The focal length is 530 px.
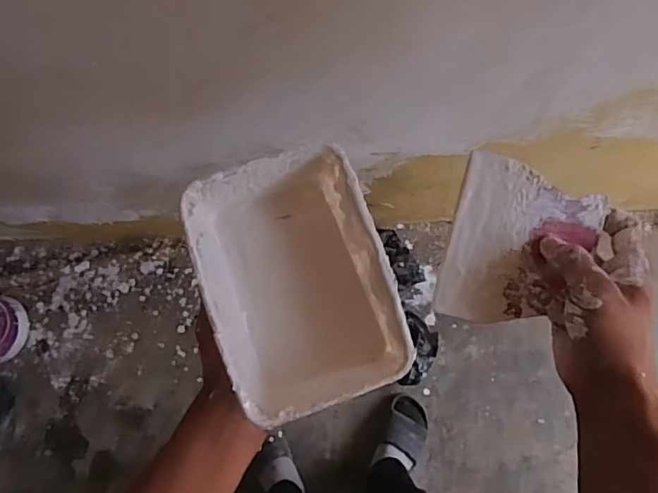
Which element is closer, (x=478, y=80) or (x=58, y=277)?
(x=478, y=80)

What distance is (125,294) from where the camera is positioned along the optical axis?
1.337 meters

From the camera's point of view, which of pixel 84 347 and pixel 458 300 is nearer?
pixel 458 300

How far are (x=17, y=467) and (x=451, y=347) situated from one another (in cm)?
108.0

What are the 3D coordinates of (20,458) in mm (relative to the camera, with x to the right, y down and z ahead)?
(-747, 513, 1272)

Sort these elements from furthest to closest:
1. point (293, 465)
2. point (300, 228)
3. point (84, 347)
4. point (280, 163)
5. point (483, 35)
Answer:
point (84, 347), point (293, 465), point (483, 35), point (300, 228), point (280, 163)

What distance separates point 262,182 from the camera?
1.281 ft

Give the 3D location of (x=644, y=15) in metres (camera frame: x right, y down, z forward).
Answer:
(0.347, -0.254, 0.577)

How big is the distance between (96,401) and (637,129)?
127.7cm

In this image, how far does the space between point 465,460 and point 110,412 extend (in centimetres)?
86.8

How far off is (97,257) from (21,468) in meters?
0.534

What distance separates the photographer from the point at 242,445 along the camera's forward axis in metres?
0.391

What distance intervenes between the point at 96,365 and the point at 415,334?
31.27 inches

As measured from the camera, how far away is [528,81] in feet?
2.246

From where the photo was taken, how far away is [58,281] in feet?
4.404

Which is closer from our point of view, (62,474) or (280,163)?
(280,163)

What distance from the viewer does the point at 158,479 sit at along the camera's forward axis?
1.194 feet

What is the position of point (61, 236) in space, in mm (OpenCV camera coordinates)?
(-624, -24, 1226)

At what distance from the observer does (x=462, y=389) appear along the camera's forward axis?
1.260 m

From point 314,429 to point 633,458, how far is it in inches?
39.02

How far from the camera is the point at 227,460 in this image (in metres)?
0.382

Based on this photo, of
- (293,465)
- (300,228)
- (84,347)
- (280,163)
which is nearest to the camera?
(280,163)

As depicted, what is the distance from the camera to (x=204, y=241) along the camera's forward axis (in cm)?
37.0
